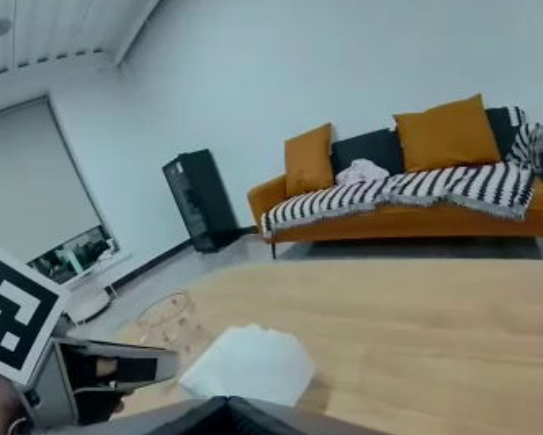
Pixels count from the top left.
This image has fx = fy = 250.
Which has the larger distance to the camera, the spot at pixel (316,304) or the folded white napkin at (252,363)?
As for the spot at pixel (316,304) and the folded white napkin at (252,363), the farther away is the spot at pixel (316,304).

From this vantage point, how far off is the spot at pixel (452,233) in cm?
The distance between the lens and the spot at pixel (452,233) is 101cm.

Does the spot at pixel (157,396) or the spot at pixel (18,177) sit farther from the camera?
Of the spot at pixel (157,396) and the spot at pixel (18,177), the more distant from the viewpoint is the spot at pixel (18,177).

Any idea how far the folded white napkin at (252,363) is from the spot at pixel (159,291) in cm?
The folded white napkin at (252,363) and the spot at pixel (159,291) are 207cm apart.

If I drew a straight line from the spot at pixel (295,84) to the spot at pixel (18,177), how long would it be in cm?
A string stretched from the spot at pixel (295,84) to the spot at pixel (18,177) would measure 290cm.

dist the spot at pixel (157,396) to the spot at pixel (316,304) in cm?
The distance separating the spot at pixel (157,396) and the spot at pixel (316,304) is roughly 26cm.

